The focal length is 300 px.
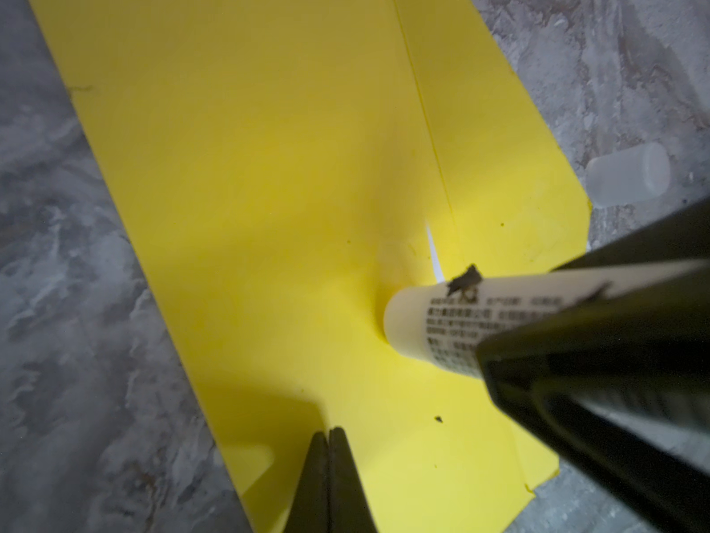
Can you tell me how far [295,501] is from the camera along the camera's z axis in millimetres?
65

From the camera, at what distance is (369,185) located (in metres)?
0.109

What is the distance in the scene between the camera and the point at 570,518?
163 mm

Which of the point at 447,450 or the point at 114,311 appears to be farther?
the point at 447,450

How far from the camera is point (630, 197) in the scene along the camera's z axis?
6.57 inches

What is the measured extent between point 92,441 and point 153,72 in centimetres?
9.1

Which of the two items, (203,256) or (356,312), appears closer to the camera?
(203,256)

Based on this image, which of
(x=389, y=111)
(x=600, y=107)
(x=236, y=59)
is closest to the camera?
(x=236, y=59)

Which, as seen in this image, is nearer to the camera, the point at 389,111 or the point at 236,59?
the point at 236,59

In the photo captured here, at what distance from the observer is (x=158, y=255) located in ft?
0.250

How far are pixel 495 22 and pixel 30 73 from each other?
0.563ft

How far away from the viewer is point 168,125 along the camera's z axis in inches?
3.10

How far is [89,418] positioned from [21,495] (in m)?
0.020

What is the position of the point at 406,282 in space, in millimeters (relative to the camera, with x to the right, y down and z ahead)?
(19, 6, 115)

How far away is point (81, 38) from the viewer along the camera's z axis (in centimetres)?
7.0

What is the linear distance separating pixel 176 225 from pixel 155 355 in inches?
1.31

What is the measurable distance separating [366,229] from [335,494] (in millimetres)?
74

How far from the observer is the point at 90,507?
0.221 ft

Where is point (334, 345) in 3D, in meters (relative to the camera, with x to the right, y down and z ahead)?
(-0.007, 0.025, 0.100)

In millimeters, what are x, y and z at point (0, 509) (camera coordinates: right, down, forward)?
(-82, 52, 59)

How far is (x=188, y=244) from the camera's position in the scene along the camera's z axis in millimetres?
80

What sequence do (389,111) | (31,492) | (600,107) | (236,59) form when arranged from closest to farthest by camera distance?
1. (31,492)
2. (236,59)
3. (389,111)
4. (600,107)

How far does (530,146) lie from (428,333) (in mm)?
116
